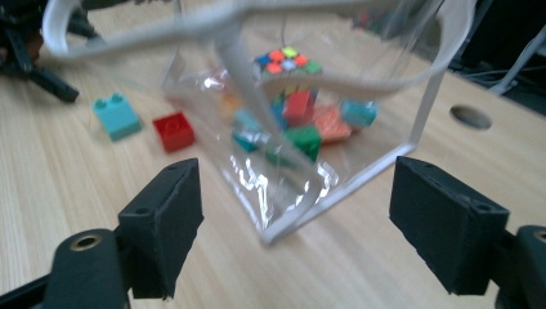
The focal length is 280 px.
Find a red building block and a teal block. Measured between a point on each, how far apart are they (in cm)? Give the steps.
Red building block: pixel (173, 126), depth: about 27.8 cm
Teal block: pixel (116, 115), depth: about 27.8 cm
Gap in the image plane: about 5.8 cm
Depth gap = 27.8 - 27.8 = 0.0 cm
Straight-line distance = sqrt(gap in the image plane^2 + depth gap^2) = sqrt(5.8^2 + 0.0^2) = 5.8 cm
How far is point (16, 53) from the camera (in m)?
0.280
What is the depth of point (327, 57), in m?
0.435
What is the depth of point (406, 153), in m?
0.300
